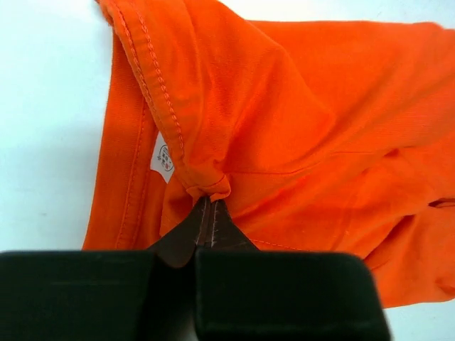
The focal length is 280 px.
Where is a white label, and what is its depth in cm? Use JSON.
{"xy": [164, 158], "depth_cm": 16.3}
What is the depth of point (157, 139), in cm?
16.1
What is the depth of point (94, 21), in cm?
14.2
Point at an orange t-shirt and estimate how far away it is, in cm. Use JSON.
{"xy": [313, 128], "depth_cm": 16.5}
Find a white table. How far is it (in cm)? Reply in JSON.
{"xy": [50, 142], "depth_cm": 15.5}
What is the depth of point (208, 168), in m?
0.149
